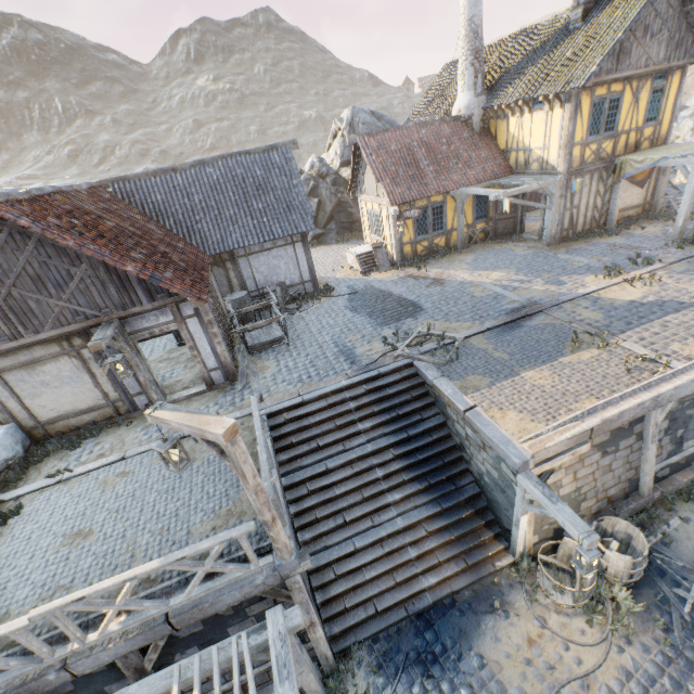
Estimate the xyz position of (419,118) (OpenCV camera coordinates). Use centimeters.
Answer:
(453, -1435, 2181)

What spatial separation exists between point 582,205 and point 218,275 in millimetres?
16164

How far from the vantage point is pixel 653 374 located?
7.87 meters

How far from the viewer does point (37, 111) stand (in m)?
68.0

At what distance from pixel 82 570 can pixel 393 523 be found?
619 centimetres

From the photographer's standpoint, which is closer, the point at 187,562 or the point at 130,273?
the point at 187,562

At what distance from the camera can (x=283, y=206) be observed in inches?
546

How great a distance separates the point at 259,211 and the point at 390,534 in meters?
12.0

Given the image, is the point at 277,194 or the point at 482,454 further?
the point at 277,194

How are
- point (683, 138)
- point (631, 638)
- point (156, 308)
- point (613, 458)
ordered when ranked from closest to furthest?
point (631, 638) → point (613, 458) → point (156, 308) → point (683, 138)

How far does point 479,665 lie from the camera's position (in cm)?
669

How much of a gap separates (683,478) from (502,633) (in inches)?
238

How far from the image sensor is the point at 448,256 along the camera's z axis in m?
17.1

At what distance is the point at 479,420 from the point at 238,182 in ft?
40.9

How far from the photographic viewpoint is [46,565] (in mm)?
6477

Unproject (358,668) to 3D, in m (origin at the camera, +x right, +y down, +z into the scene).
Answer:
(0.23, 6.44, 6.95)

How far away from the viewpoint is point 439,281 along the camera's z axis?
14633mm

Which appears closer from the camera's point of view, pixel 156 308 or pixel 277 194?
pixel 156 308

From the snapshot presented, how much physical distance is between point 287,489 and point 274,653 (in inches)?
147

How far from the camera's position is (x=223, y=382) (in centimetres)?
1059

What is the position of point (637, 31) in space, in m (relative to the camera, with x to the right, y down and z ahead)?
(10.42, -11.32, 12.47)

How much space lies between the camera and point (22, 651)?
523 cm

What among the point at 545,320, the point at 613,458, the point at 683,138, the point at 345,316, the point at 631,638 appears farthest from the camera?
the point at 683,138
